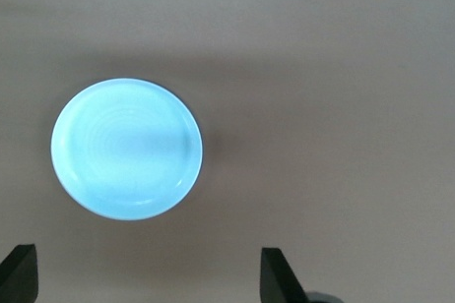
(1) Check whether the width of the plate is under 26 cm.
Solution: Yes
